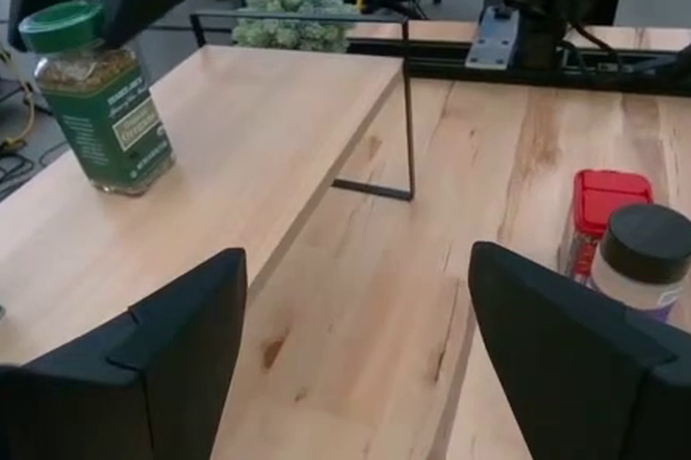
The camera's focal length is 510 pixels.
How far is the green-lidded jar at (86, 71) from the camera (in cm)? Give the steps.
Physical span ~ 11.2 cm
Endpoints: (53, 5), (145, 189)
Span in pixels = sqrt((145 - 53)**2 + (189 - 5)**2) = 206 px
Depth = focal length * physical span / span in pixels = 510 * 11.2 / 206 = 27.7 cm
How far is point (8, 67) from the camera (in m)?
2.979
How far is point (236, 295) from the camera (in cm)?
9.6
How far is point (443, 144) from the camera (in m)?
0.549
